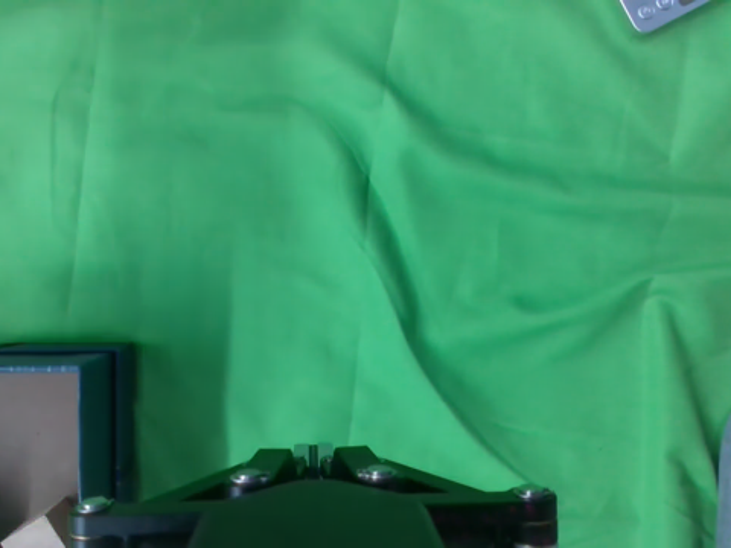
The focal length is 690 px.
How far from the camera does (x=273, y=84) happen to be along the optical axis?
0.420 meters

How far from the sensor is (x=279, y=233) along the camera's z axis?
1.379ft

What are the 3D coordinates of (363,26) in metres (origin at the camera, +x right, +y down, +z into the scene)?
(-0.002, -0.152, 0.423)

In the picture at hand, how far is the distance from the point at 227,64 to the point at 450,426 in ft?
0.853

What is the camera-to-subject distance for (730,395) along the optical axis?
43.2 centimetres

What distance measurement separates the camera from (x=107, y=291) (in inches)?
16.31

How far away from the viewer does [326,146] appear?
1.382 feet

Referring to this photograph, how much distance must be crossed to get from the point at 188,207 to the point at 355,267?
0.109 m

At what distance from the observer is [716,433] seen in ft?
1.409

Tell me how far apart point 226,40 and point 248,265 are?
139 millimetres

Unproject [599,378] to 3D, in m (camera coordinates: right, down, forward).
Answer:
(0.142, 0.063, 0.429)

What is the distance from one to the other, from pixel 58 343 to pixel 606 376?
1.097 feet

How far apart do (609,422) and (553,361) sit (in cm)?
5.0

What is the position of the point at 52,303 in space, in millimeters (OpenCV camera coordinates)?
(-191, 18, 412)

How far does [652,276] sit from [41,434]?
38.2 centimetres

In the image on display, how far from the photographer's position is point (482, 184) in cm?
42.6

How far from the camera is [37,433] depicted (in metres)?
0.408

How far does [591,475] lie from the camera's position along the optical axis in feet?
1.406
